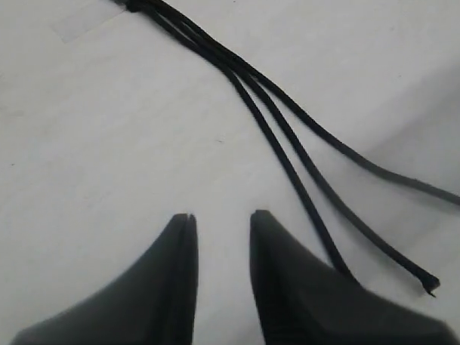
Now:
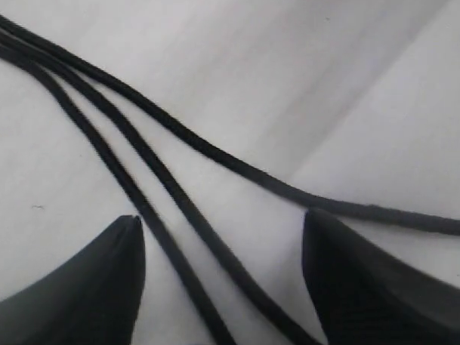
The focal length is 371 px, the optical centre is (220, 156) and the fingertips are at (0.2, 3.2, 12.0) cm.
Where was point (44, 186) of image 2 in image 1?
[223, 131]
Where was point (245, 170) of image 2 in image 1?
[346, 150]
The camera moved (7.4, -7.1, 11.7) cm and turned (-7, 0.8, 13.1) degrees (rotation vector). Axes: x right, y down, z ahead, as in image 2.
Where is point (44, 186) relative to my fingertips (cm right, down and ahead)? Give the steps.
Match in image 1: (223, 131)
Lens distortion: small
With the camera's turn undone = (223, 131) rotated by (7, -0.8, -13.1) degrees = (207, 86)
Parallax in x = 207 - 44 = 163 px
Pixels from centre = 207 - 220 = -13 px
Depth = (focal length * move right - pixels from centre * move ahead) / parallax = (371 * 7.4 - (-13) * 11.7) / 163 = (2745.4 - (-152.1)) / 163 = 2897.5 / 163 = 17.8 cm
Right of the camera = (x - centre x) * depth / focal length = (44 - 220) * 17.8 / 371 = -8.4 cm
Down from the camera = (y - centre y) * depth / focal length = (186 - 156) * 17.8 / 371 = 1.4 cm
Offset = (right, down, depth) - fingertips = (-8.4, 1.4, 17.8) - (0.2, 3.2, 12.0) = (-8.6, -1.8, 5.8) cm
Between the fingers? no
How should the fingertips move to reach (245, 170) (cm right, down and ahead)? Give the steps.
Match in image 1: (346, 150)
Lens distortion: small
With the camera's turn undone = (346, 150) rotated by (7, -0.8, -13.1) degrees = (332, 77)
Parallax in y = 77 - 170 = -93 px
Pixels from centre = 77 - 156 = -79 px
Depth = (focal length * move down - pixels from centre * move ahead) / parallax = (371 * (-7.1) - (-79) * 11.7) / (-93) = (-2634.1 - (-924.3)) / (-93) = -1709.8 / (-93) = 18.4 cm
Right of the camera = (x - centre x) * depth / focal length = (245 - 220) * 18.4 / 371 = 1.2 cm
Down from the camera = (y - centre y) * depth / focal length = (170 - 156) * 18.4 / 371 = 0.7 cm
Offset = (right, down, depth) - fingertips = (1.2, 0.7, 18.4) - (0.2, 3.2, 12.0) = (1.0, -2.5, 6.4) cm
Between the fingers? no
